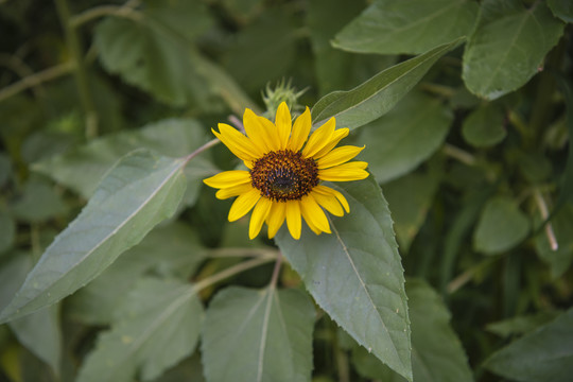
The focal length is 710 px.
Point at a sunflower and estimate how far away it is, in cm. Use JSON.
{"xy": [287, 172], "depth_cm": 32.9}
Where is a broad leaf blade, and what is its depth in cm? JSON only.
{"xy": [377, 91], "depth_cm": 33.3}
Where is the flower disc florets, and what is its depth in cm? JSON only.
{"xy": [284, 175], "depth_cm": 32.8}
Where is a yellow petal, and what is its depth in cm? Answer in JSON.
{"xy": [339, 156], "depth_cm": 33.1}
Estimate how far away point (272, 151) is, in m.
0.34
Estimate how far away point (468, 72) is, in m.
0.37
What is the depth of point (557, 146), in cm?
48.9
